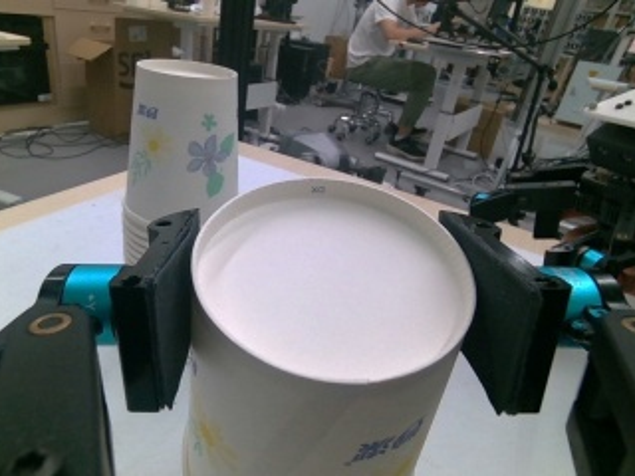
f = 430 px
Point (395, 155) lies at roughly 2.999 metres from the camera.
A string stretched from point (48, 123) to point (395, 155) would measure 2.200 metres.
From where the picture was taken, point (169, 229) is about 0.089 metres away.
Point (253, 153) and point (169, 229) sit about 0.654 metres from each other.
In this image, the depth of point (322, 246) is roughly 0.092 metres.
